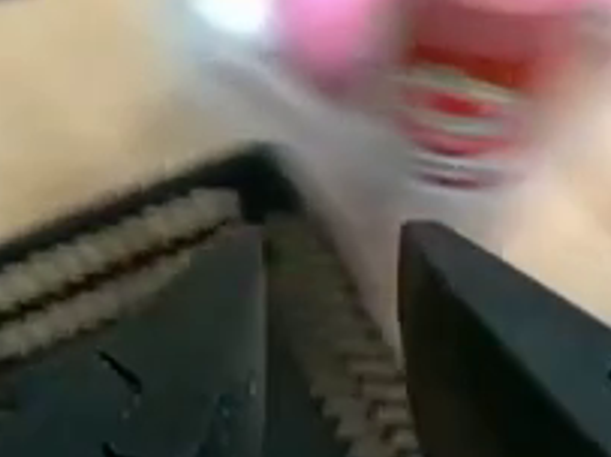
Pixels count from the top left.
Operator: What distance separates pixel <440, 130> from the camera?
Robot: It's roughly 242 mm from the lens.
Operator: Verify: pixel <61, 407> has smaller depth from the camera than pixel <314, 196>.
Robot: yes
Operator: Give the range difference of pixel <1, 311> relative to pixel <76, 389>.
Robot: 199 mm behind.
Operator: Give me the range from the camera to pixel <209, 16>.
Robot: It's roughly 322 mm from the lens.
